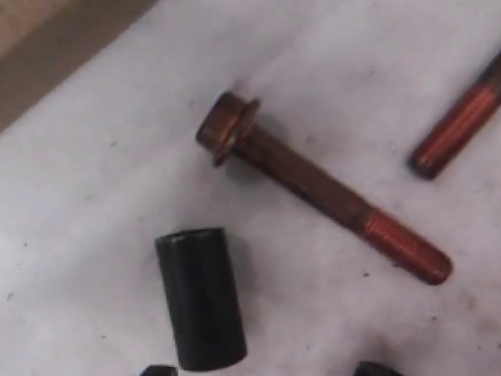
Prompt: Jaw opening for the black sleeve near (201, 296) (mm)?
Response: Roughly 18 mm

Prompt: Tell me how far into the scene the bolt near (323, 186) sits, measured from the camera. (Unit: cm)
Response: Roughly 14.3 cm

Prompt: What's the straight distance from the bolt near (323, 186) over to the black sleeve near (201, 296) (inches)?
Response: Roughly 1.6 in

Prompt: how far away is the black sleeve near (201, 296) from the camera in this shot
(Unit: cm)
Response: Roughly 13.6 cm

